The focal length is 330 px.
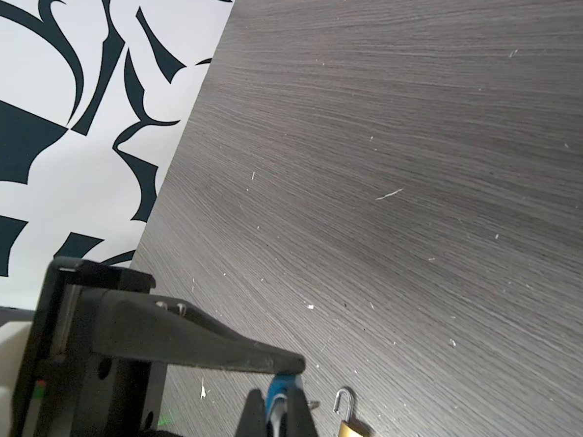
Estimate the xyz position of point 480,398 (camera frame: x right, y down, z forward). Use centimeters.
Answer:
(11.4, 10.3, 20.6)

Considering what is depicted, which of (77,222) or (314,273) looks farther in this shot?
(77,222)

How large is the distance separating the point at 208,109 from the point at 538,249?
478 millimetres

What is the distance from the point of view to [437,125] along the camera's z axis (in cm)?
26.7

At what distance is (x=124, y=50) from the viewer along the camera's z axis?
546mm

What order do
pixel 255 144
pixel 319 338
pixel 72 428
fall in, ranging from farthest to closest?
pixel 255 144 → pixel 319 338 → pixel 72 428

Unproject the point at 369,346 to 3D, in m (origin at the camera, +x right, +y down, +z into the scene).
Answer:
(0.060, 0.093, 0.260)

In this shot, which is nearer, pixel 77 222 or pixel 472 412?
pixel 472 412

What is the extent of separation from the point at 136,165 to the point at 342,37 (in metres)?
0.446

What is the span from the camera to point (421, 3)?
0.306 meters

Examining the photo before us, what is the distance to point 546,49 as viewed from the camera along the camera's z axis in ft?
0.754

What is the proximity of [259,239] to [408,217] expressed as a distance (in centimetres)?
17.2

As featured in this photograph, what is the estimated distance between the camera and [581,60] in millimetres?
215

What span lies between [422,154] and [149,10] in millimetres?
528

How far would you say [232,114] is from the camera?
0.485m

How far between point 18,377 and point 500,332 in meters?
0.244

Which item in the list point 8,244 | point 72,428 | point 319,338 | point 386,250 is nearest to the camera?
point 72,428

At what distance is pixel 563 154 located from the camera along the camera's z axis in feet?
0.686

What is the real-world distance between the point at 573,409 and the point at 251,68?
0.470 metres

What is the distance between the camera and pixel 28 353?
0.116m

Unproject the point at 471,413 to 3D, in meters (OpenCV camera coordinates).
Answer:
(0.109, 0.111, 0.207)

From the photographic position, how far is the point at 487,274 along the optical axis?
8.64 inches

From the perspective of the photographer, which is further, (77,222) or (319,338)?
(77,222)
